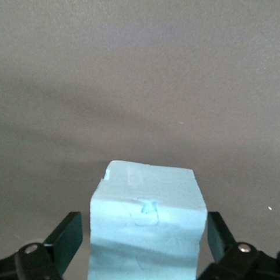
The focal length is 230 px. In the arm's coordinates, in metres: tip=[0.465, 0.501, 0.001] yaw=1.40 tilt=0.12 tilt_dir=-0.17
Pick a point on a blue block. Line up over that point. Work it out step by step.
Blue block: at (148, 224)
Going straight down, the gripper lands at: (140, 222)
Gap right in the picture ≈ 0.007 m
Gap up in the picture ≈ 0.027 m
Picture right, in the arm's axes = (cos(yaw), sin(yaw)) = (cos(1.40), sin(1.40)) = (0.170, 0.985)
Picture up, in the arm's axes = (-sin(yaw), cos(yaw)) = (-0.985, 0.170)
Move = gap right · picture right + gap up · picture up = 0.007 · (0.170, 0.985) + 0.027 · (-0.985, 0.170) = (-0.025, 0.011) m
Target = tip + move = (0.465, 0.501) + (-0.025, 0.011) = (0.440, 0.512) m
Length of the move = √((-0.025)² + 0.011²) = 0.027 m
Lined up before the move (within 0.02 m)? 0.027 ≥ 0.02, so no
